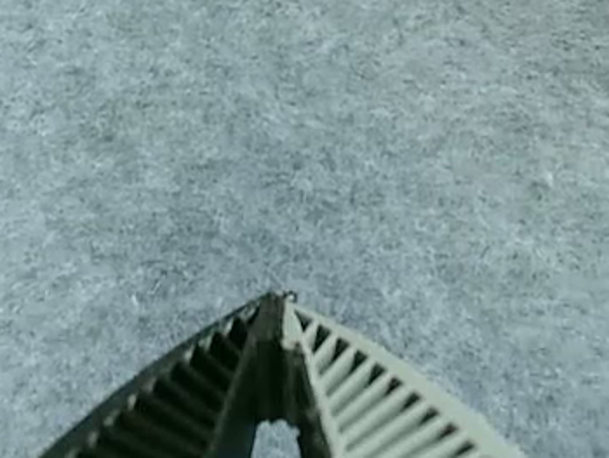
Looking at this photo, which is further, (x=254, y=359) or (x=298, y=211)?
(x=298, y=211)

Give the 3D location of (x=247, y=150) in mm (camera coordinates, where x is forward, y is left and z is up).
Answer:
(241, 17, 24)

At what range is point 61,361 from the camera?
205mm

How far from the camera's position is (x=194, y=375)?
112 mm

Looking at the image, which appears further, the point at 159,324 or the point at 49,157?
the point at 49,157

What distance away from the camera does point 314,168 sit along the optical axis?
0.779 feet

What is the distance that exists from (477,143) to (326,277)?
0.220 ft

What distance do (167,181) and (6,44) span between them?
0.08m

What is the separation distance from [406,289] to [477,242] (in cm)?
2.6

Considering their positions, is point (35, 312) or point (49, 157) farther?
point (49, 157)

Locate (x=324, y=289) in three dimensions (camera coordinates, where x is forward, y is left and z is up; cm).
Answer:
(21.5, -0.5, -1.7)

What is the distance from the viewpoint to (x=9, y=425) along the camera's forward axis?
0.20m

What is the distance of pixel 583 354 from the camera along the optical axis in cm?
20.4

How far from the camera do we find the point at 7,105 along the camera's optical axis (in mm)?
251

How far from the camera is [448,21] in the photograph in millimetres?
272

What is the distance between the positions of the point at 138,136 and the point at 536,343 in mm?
133

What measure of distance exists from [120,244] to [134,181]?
0.072 feet

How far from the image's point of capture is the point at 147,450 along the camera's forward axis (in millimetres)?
96

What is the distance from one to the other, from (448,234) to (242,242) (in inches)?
2.32

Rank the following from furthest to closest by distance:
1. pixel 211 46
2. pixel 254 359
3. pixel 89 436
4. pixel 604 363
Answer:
pixel 211 46 > pixel 604 363 > pixel 254 359 > pixel 89 436

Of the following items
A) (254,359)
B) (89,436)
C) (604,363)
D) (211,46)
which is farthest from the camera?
(211,46)

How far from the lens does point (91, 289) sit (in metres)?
0.22

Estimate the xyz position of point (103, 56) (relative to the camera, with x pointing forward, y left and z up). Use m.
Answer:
(0.262, 0.067, 0.058)
